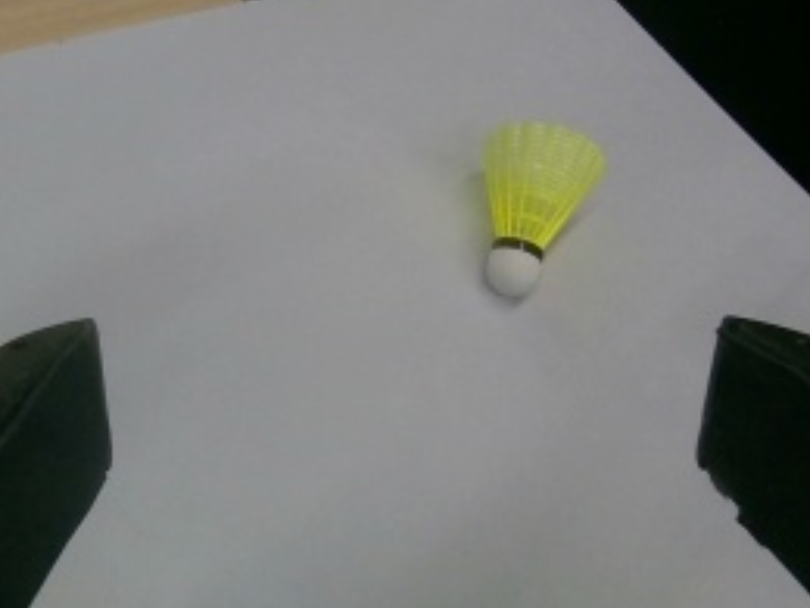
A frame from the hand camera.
how wide would u say the shuttlecock at [540, 197] is
Answer:
roughly 4.7 cm
Please tell me the depth of the shuttlecock at [540, 197] as seen from the camera.
Answer:
roughly 33.2 cm
What's the physical length of the shuttlecock at [540, 197]?
Answer:
roughly 6.9 cm
